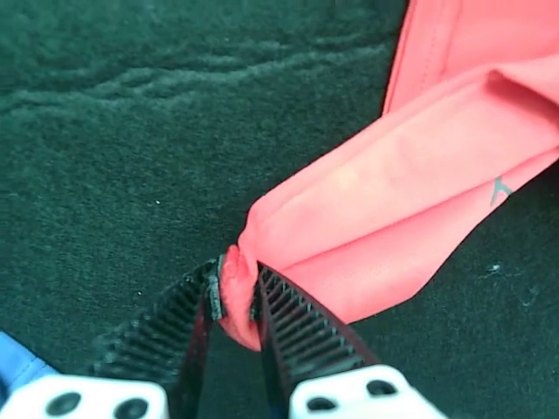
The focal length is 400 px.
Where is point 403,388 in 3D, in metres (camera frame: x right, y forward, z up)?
(0.025, 0.075, -0.035)

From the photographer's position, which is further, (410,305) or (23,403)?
(410,305)

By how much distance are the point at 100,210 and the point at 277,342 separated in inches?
4.03

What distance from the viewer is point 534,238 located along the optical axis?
17.6 centimetres

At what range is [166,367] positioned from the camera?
3.29 inches

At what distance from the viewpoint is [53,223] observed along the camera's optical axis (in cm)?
16.3

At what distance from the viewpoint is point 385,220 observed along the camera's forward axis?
0.15 metres

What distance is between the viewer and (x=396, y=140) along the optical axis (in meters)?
0.14

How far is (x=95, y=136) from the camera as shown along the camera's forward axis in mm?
149

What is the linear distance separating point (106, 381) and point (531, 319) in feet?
0.66

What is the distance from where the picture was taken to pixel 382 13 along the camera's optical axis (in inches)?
5.30

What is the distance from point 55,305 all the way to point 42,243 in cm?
3.3

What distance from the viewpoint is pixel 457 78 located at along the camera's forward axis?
142 mm

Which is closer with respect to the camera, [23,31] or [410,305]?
[23,31]

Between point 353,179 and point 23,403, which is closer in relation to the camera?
point 23,403

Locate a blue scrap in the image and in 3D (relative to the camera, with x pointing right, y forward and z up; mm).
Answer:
(17, 371), at (-116, 182, -77)

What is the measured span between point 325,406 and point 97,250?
128 millimetres

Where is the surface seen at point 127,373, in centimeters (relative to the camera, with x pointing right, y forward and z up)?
(-2.9, 8.0, -3.4)
